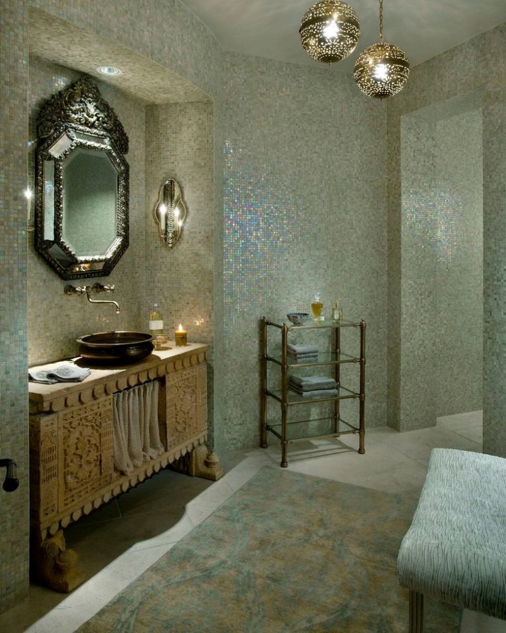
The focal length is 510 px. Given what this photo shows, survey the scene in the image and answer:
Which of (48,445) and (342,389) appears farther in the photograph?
(342,389)

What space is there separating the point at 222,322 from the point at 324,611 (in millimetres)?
2101

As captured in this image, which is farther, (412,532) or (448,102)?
(448,102)

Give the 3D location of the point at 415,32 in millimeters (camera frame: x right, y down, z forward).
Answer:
(1113, -1939, 3482)

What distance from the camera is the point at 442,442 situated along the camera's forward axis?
4.11m

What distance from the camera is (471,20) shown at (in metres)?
3.31

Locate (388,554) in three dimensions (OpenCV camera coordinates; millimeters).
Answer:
(677, 1188, 2537)

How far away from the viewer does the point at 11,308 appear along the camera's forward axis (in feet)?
7.09

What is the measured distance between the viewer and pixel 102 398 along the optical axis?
8.54 ft

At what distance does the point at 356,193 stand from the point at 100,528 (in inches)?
123

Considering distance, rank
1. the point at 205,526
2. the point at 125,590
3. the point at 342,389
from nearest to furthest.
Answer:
the point at 125,590 < the point at 205,526 < the point at 342,389

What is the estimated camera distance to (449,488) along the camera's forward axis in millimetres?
2152

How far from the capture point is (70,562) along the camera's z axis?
2.30 m

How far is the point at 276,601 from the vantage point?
7.22 ft

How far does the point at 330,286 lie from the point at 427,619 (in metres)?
2.58

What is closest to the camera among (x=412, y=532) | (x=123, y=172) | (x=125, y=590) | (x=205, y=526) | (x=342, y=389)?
(x=412, y=532)

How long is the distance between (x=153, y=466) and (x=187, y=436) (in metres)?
0.38

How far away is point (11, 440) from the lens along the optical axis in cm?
216

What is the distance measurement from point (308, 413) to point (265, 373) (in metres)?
0.57

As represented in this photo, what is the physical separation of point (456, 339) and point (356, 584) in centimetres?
305

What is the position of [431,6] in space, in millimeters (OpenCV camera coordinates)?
(1100, -1909, 3139)

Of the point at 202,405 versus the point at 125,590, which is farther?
the point at 202,405

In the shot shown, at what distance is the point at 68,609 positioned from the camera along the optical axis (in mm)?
2148
